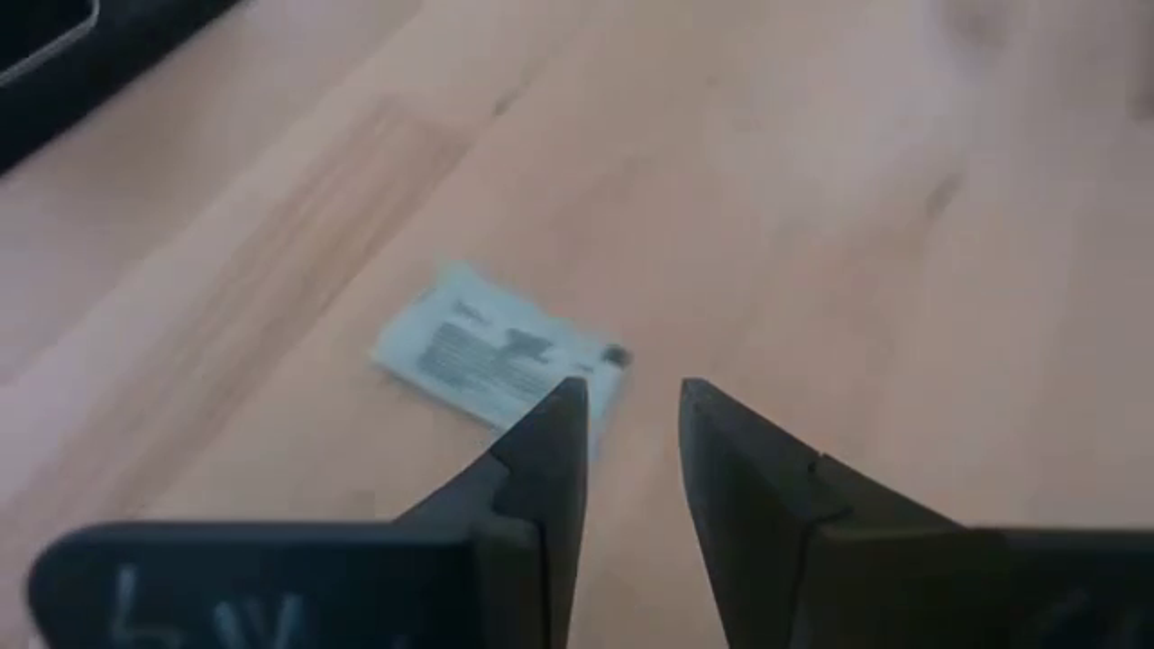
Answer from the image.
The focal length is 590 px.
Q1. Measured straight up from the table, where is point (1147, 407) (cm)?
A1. 0.0 centimeters

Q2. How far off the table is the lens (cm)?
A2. 14.8 centimeters

